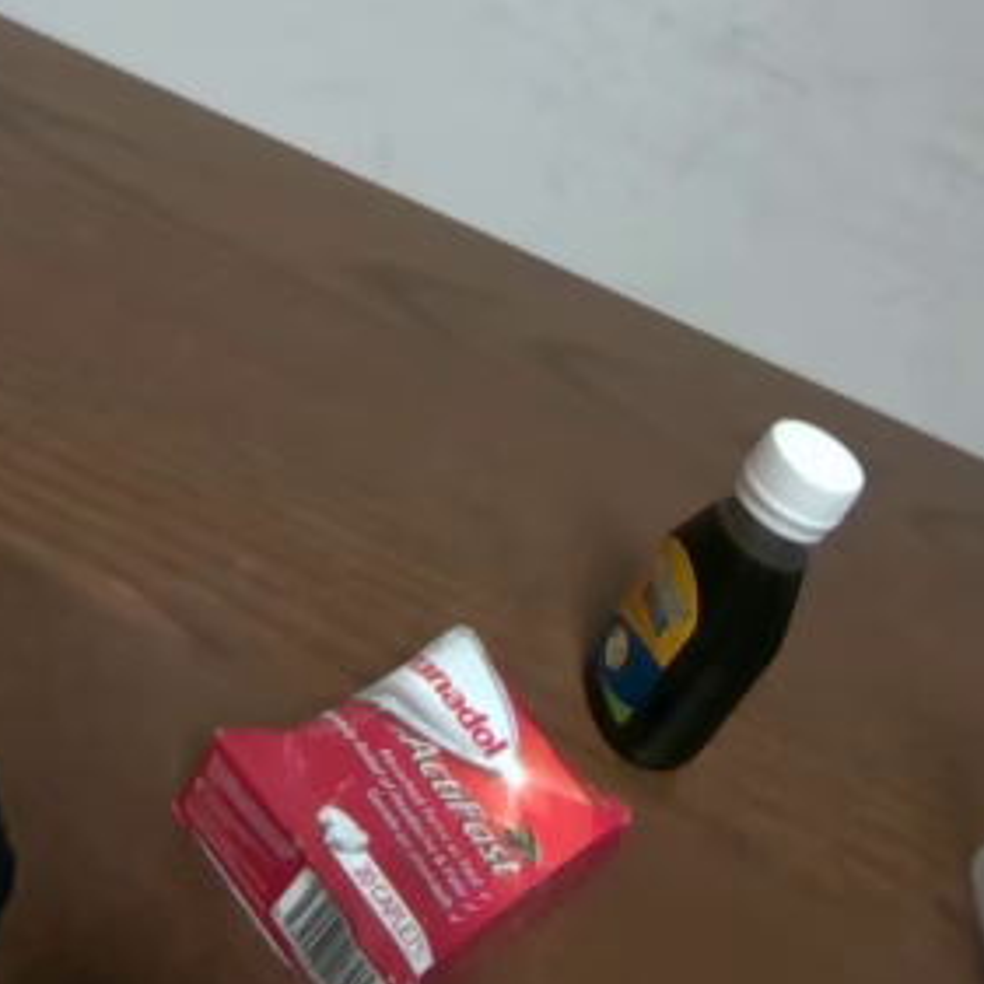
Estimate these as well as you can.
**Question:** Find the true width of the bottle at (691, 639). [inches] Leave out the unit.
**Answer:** 1.6

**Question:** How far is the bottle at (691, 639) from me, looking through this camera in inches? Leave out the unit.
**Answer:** 12.8

